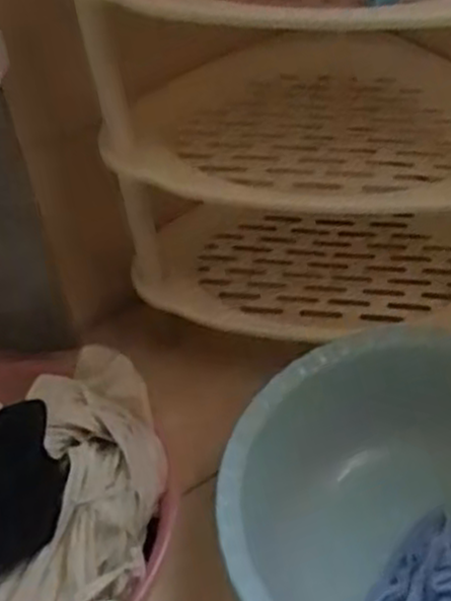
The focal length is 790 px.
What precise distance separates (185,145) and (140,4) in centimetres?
22.0

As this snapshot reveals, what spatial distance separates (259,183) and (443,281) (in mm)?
283

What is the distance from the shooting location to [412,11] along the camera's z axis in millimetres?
603

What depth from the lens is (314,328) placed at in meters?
0.910

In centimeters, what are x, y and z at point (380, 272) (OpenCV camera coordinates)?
(19.3, -3.5, 96.9)

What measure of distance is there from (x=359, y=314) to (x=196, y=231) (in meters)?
0.244

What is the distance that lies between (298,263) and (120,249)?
9.38 inches

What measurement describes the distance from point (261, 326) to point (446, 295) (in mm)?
228

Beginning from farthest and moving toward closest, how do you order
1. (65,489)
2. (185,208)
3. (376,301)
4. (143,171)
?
(185,208)
(376,301)
(143,171)
(65,489)

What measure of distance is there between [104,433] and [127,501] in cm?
6.0

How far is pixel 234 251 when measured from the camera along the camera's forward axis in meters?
1.012

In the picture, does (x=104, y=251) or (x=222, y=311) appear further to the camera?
(x=104, y=251)

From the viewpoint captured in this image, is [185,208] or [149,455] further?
[185,208]

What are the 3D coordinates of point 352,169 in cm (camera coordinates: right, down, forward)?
(13.3, -13.8, 81.7)

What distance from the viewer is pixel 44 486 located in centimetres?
66.1

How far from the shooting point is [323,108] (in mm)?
896

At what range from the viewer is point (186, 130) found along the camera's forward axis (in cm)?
88.7

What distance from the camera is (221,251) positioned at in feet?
3.355

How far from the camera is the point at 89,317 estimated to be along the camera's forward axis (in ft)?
3.696

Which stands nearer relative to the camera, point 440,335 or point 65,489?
point 65,489

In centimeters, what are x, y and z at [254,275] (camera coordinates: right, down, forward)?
(3.8, -3.3, 99.7)

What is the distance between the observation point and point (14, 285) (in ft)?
3.238

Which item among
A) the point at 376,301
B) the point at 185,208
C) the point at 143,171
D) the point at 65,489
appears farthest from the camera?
the point at 185,208
